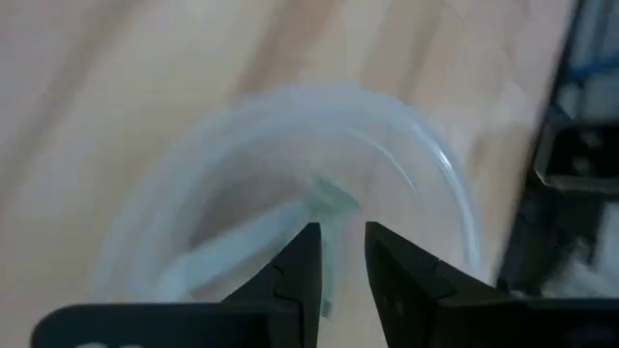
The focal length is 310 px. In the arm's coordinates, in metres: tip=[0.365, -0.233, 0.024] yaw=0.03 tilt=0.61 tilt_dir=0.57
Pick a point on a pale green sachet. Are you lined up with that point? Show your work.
Pale green sachet: at (329, 198)
Going straight down, the gripper lands at: (303, 219)
Gap right in the image ≈ 0.012 m
Gap up in the image ≈ 0.008 m
Image right, in the arm's axes = (cos(yaw), sin(yaw)) = (cos(0.03), sin(0.03)) = (1.000, 0.030)
Image up, in the arm's axes = (-sin(yaw), cos(yaw)) = (-0.030, 1.000)
Move = gap right · image right + gap up · image up = 0.012 · (1.000, 0.030) + 0.008 · (-0.030, 1.000) = (0.012, 0.008) m
Target = tip + move = (0.365, -0.233) + (0.012, 0.008) = (0.377, -0.225) m
Length of the move = √(0.012² + 0.008²) = 0.014 m
Lined up (within 0.02 m)? 0.014 < 0.02, so yes
